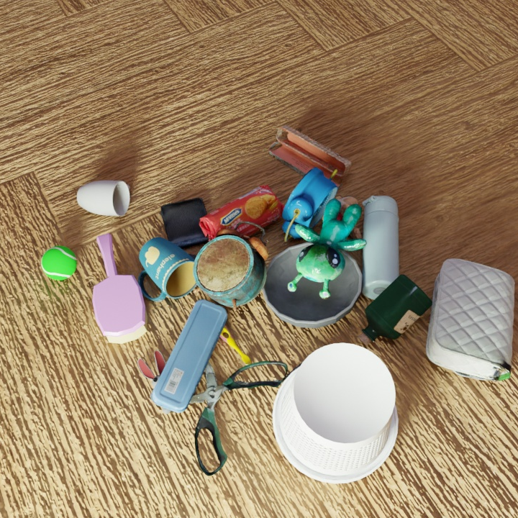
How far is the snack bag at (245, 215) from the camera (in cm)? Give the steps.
Edge pixels: (207, 238), (279, 200)
True span ≈ 15.6 cm
Span in pixels = √((279 - 207)² + (238 - 200)²) = 81 px
Focal length ≈ 660 px
Depth = focal length × true span / span in pixels = 660 × 15.6 / 81 = 127.1 cm
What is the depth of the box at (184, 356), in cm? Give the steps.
Edge pixels: (217, 304), (163, 409)
True span ≈ 20.1 cm
Span in pixels = √((217 - 163)² + (409 - 304)²) = 118 px
Depth = focal length × true span / span in pixels = 660 × 20.1 / 118 = 112.4 cm
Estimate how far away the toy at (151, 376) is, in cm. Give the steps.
Edge pixels: (140, 357), (168, 413)
True span ≈ 10.5 cm
Span in pixels = √((168 - 140)² + (413 - 357)²) = 63 px
Depth = focal length × true span / span in pixels = 660 × 10.5 / 63 = 110.0 cm
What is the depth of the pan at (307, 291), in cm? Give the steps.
Edge pixels: (262, 287), (362, 287)
True span ≈ 18.4 cm
Span in pixels = 362 - 262 = 100 px
Depth = focal length × true span / span in pixels = 660 × 18.4 / 100 = 121.4 cm
